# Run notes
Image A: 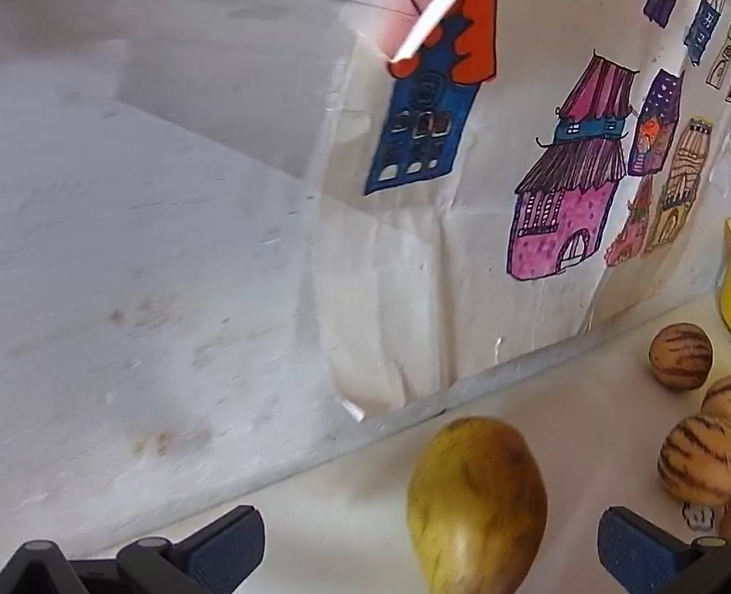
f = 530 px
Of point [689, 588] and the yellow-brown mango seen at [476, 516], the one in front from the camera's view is point [689, 588].
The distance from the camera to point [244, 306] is 158 millimetres.
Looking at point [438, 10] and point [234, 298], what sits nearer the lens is point [438, 10].
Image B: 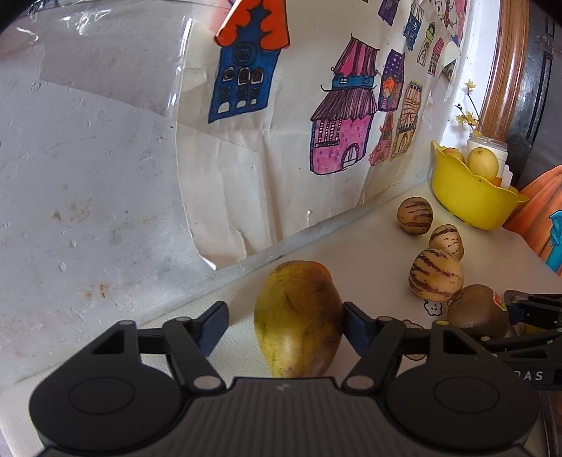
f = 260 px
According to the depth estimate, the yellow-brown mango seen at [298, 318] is 122 millimetres from the camera.
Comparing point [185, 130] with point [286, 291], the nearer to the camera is point [185, 130].
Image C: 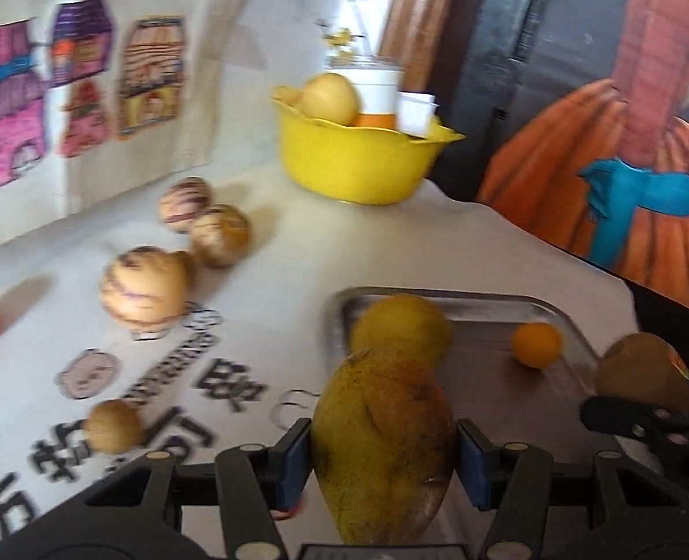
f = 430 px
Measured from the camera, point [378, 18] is 496 millimetres away.
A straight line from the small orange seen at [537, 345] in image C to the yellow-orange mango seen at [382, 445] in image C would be 197 millimetres long.
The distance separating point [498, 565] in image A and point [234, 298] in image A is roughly 117 millimetres.
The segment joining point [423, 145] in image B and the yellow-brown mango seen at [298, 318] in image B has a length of 410 millimetres.
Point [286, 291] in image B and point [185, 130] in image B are 92 millimetres apart.
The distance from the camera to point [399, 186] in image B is 383 millimetres.
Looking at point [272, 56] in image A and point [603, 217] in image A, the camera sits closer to point [272, 56] in image A.
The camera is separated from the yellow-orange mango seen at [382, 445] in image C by 113 millimetres.
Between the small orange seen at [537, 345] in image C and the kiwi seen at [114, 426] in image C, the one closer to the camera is the kiwi.
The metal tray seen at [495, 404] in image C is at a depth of 246 millimetres.
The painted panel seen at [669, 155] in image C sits 590 millimetres from the camera.
